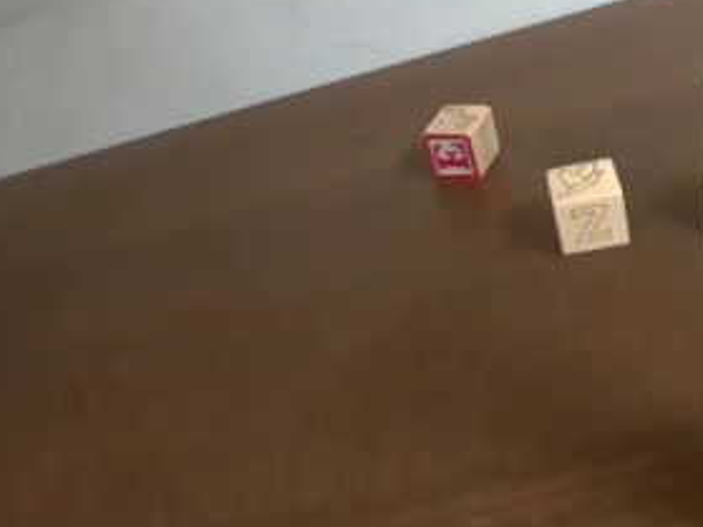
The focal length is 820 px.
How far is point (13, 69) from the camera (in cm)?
62.1
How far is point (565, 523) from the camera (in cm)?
26.8
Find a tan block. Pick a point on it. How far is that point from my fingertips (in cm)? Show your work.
Where the fingertips would meet: pixel (343, 471), depth ≈ 9.5 cm
Tan block: pixel (583, 182), depth ≈ 37.1 cm
Forward = object depth - fingertip depth = 37.1 - 9.5 = 27.6 cm
Right of the fingertips ≈ 10.6 cm
Down from the fingertips ≈ -3.3 cm
Total distance = √(forward² + right² + down²) = √(27.6² + 10.6² + (-3.3)²) = 29.7 cm
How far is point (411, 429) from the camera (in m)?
0.320
